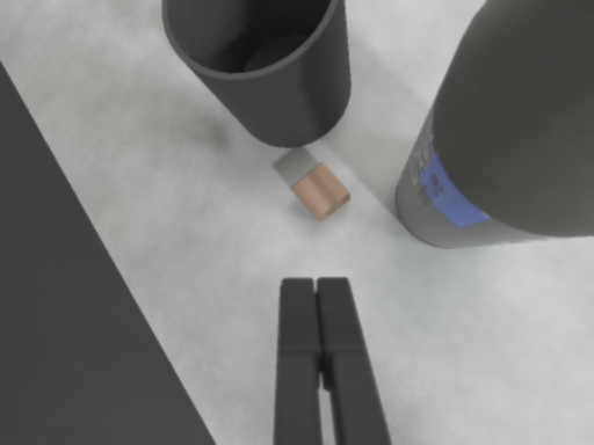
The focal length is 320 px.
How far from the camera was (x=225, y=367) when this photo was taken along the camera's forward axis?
0.725 ft

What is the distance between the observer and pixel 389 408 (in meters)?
0.196

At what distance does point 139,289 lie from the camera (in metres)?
0.242

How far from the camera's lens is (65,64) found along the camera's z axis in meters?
0.281

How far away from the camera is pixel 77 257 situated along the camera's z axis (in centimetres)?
115.9

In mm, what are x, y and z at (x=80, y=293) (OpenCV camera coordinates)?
(-780, 257, 1139)

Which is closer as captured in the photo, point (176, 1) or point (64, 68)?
point (176, 1)

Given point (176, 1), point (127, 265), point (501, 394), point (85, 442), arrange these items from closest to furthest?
point (176, 1), point (501, 394), point (127, 265), point (85, 442)

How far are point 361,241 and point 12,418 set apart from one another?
158.4 centimetres

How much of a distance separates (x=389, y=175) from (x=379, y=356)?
4.62 inches

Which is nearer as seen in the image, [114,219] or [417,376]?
[417,376]

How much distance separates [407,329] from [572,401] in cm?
9.3

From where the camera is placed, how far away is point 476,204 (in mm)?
86

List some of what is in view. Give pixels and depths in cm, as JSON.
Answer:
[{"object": "block", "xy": [321, 192], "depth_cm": 19.3}, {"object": "mug", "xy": [259, 41], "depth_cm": 23.0}, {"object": "bottle", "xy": [508, 132], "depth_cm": 6.1}]

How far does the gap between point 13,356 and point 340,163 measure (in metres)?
1.538

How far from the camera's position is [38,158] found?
4.090ft

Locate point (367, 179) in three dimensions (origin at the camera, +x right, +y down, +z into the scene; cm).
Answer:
(4.8, -3.0, 21.4)

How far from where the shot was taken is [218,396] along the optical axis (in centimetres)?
22.0
